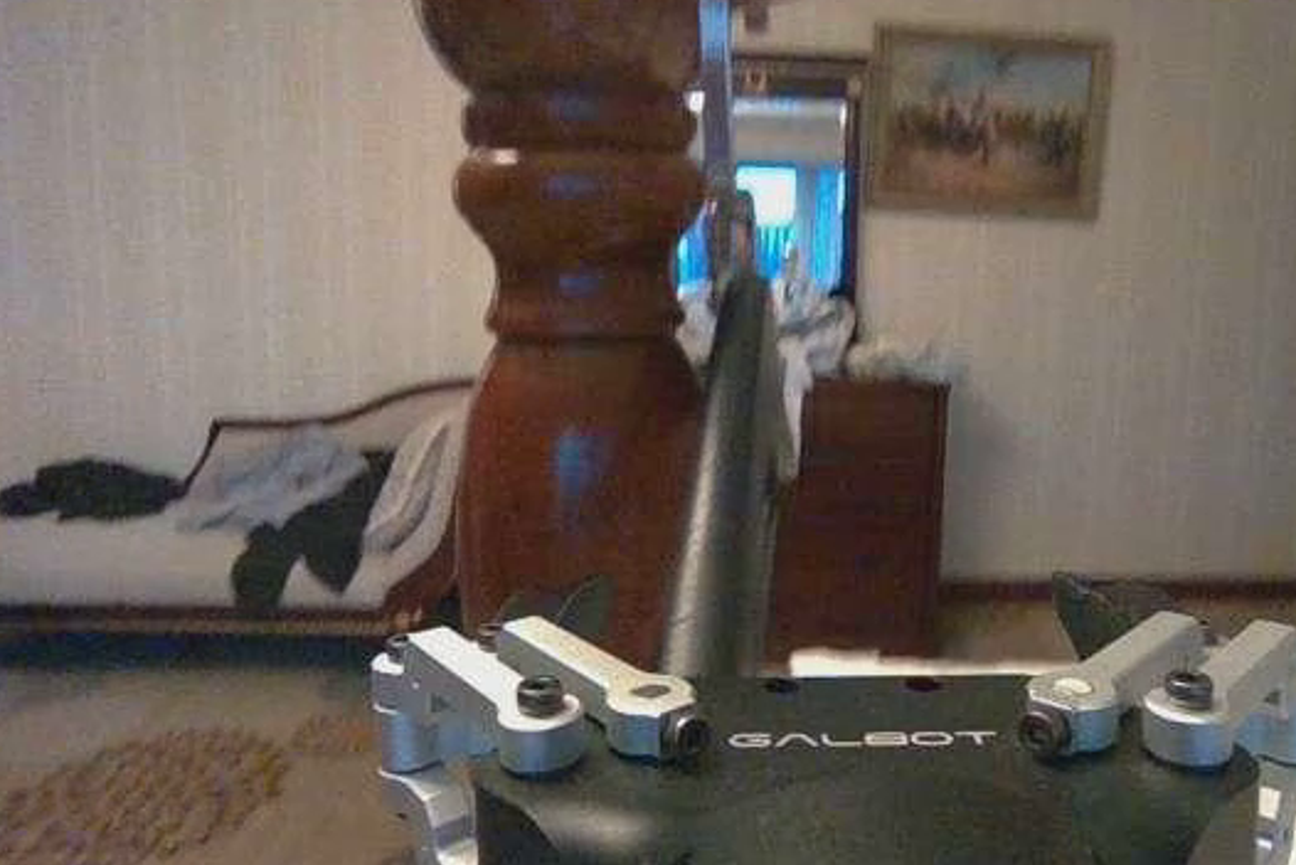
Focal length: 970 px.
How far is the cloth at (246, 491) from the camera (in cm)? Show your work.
Real size: about 55.4 cm
Edges: (182, 514), (356, 454)
Apparent size = sqrt((356 - 182)^2 + (514 - 454)^2) = 184 px
Distance from the camera = focal length * real size / apparent size = 970 * 55.4 / 184 = 292.1 cm
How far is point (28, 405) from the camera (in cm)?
318.6
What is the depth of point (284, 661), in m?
2.86
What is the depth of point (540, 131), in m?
0.26
